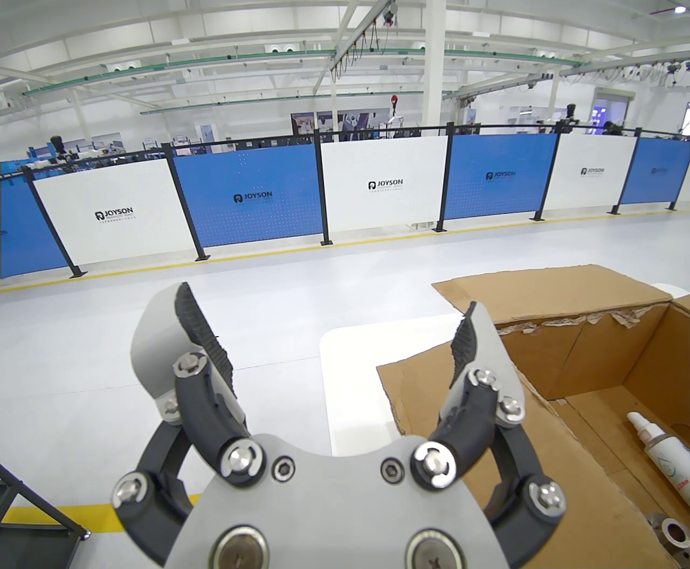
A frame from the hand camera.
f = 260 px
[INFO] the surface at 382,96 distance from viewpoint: 8.43 metres
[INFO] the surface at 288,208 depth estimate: 2.73 metres
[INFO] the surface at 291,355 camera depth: 1.46 metres
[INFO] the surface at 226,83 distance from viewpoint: 7.59 metres
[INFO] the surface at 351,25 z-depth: 6.40 metres
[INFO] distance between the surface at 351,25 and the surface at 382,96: 2.39 metres
